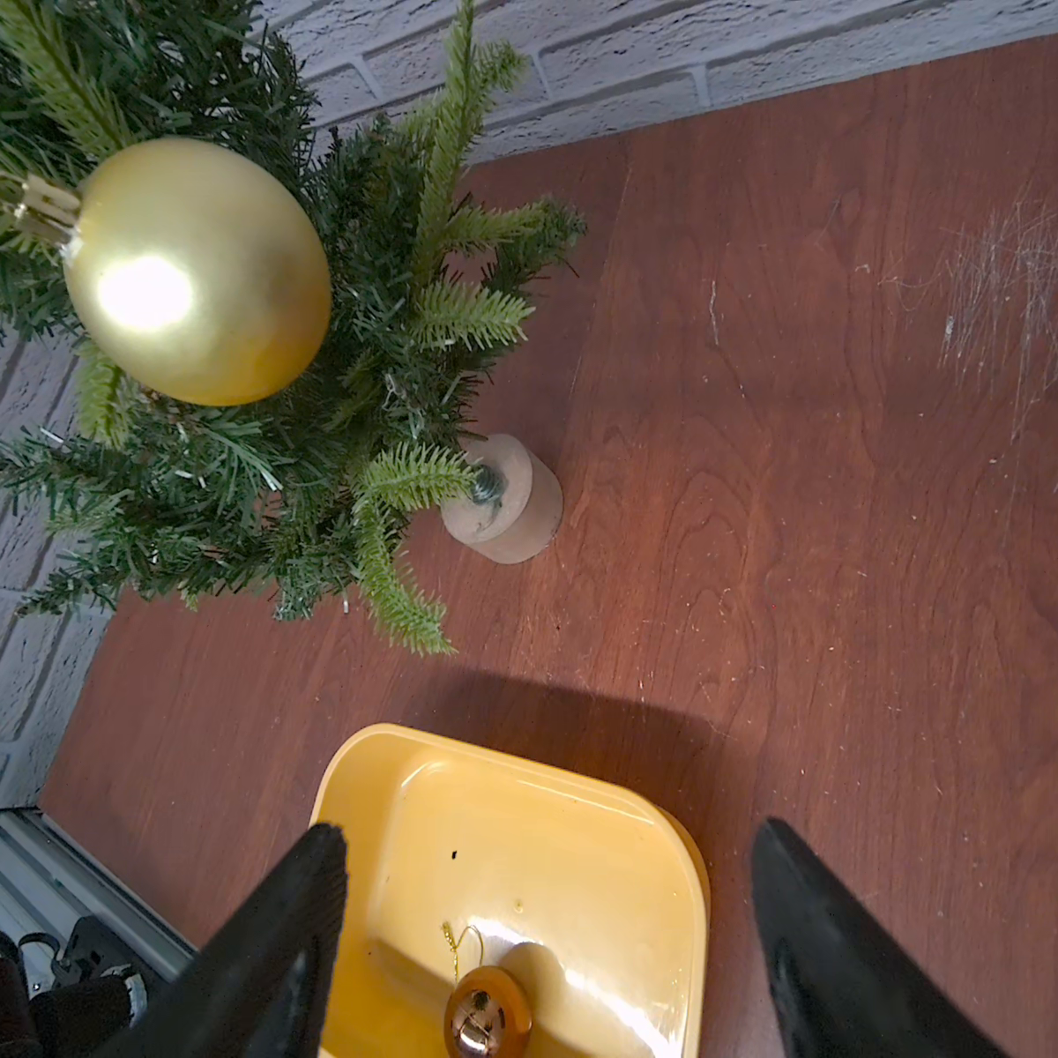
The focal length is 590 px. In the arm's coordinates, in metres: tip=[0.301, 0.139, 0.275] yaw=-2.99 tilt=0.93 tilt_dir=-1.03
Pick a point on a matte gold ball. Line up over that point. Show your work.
Matte gold ball: pixel (199, 277)
Going straight down, the gripper lands at: (779, 799)
Offset right in the image ≈ -0.066 m
Offset up in the image ≈ 0.103 m
Image right, in the arm's axes = (cos(yaw), sin(yaw)) = (cos(-2.99), sin(-2.99)) = (-0.989, -0.151)
Image up, in the arm's axes = (-sin(yaw), cos(yaw)) = (0.151, -0.989)
Move = offset right · image right + offset up · image up = -0.066 · (-0.989, -0.151) + 0.103 · (0.151, -0.989) = (0.081, -0.092) m
New position = tip + move = (0.301, 0.139) + (0.081, -0.092) = (0.382, 0.047) m
Length of the move = √(0.081² + (-0.092)²) = 0.123 m
Lined up already (within 0.02 m)? 0.123 ≥ 0.02, so no
